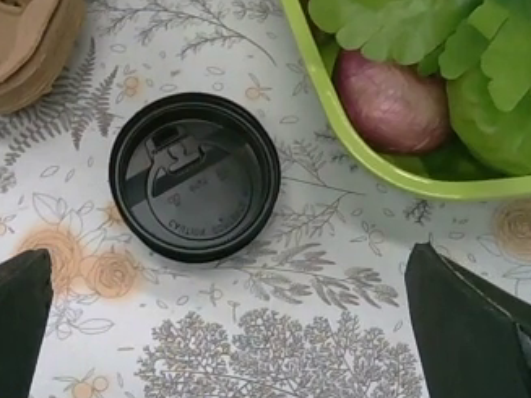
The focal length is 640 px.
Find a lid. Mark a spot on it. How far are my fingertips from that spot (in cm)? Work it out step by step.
Where the fingertips would meet: pixel (228, 264), depth ≈ 14.9 cm
Lid: pixel (195, 166), depth ≈ 35.9 cm
Ahead = object depth - fingertip depth = 35.9 - 14.9 = 21.0 cm
Right of the fingertips ≈ -2.0 cm
Down from the fingertips ≈ -2.8 cm
Total distance = sqrt(ahead^2 + right^2 + down^2) = sqrt(21.0^2 + (-2.0)^2 + (-2.8)^2) = 21.3 cm
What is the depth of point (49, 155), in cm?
40.0
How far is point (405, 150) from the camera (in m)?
0.33
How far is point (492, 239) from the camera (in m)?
0.36
